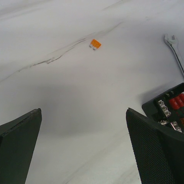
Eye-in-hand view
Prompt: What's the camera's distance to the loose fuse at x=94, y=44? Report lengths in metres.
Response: I'd say 0.294 metres.

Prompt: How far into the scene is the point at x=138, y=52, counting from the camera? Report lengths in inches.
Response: That's 12.6 inches.

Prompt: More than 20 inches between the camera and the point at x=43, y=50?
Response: nope

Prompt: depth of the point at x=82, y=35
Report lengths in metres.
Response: 0.296 metres or so.

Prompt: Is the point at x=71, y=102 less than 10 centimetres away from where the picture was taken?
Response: nope

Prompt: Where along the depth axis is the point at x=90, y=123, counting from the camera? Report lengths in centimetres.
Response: Maybe 24.3 centimetres.

